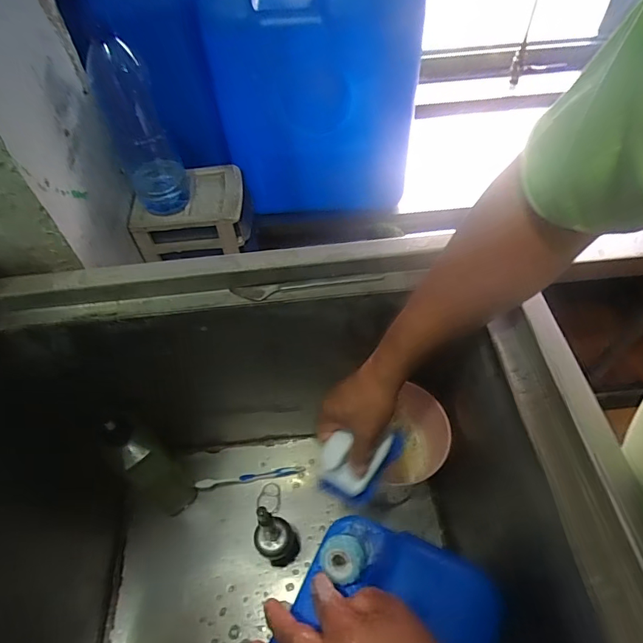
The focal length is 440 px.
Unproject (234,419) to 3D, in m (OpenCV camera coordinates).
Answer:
(-0.164, 0.184, 0.833)

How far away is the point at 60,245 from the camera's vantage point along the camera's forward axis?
0.494 meters

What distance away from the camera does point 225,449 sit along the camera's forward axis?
2.635 ft

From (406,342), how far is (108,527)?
59.9 centimetres

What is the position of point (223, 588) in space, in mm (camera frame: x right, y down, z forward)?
(-151, 410, 681)

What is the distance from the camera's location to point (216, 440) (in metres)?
0.816

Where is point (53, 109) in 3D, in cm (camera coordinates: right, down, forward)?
(-29.8, -23.5, 49.3)

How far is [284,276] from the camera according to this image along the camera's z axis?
492mm

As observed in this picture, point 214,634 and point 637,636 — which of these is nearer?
point 637,636

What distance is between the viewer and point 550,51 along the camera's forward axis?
1.233m

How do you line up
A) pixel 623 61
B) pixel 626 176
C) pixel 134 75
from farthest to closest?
pixel 134 75 > pixel 626 176 > pixel 623 61

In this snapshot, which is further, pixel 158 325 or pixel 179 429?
pixel 179 429

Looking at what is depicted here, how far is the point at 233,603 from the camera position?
66.8 cm

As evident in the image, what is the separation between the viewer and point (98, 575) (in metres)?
0.679

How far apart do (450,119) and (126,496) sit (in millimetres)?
1106

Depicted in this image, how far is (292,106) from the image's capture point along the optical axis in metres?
0.725

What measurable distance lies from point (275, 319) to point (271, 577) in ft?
1.407

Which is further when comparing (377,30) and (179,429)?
(179,429)

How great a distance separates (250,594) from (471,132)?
1.152 meters

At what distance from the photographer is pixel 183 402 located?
78.0 centimetres

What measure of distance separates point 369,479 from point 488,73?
126.8 cm

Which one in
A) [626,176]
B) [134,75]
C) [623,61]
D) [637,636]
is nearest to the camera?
[623,61]

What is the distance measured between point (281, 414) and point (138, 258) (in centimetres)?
37.9
